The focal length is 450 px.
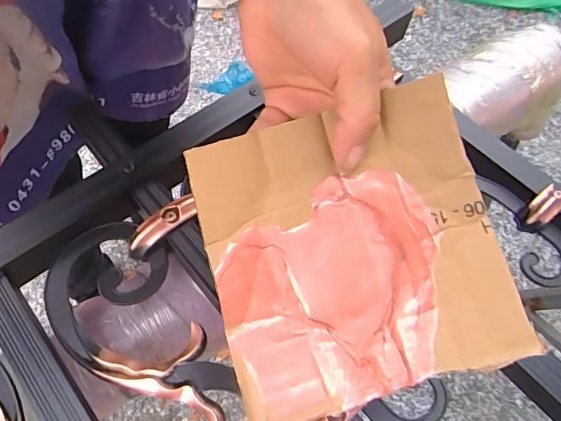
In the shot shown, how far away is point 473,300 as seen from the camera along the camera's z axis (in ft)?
0.817

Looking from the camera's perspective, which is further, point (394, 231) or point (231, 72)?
point (231, 72)

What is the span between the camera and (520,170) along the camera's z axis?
0.435 meters

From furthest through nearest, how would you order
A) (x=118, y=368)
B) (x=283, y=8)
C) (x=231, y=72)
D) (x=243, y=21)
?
(x=231, y=72), (x=118, y=368), (x=243, y=21), (x=283, y=8)

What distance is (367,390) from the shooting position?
243mm

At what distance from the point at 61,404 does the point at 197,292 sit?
0.420 ft

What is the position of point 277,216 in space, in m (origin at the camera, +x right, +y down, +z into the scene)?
(-0.002, 0.003, 0.251)

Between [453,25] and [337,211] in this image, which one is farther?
[453,25]

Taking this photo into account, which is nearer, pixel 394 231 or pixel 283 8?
pixel 283 8

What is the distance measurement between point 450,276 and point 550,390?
0.156 metres

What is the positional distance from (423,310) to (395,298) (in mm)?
16

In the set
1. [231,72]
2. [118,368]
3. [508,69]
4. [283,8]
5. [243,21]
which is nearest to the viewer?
[283,8]

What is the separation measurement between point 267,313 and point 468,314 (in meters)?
0.107

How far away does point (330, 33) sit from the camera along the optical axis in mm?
215

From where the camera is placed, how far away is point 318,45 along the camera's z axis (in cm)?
21.9

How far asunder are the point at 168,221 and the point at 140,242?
0.027m

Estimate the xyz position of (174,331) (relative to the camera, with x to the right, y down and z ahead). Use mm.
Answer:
(-88, 99, 365)

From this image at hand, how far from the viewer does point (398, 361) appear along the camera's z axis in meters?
0.249

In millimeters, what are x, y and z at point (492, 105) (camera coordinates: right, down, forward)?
(230, -114, 505)

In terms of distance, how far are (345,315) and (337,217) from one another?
5.5 cm

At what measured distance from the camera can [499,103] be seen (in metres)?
0.500

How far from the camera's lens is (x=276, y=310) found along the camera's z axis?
0.811 ft

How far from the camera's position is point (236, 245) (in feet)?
0.796
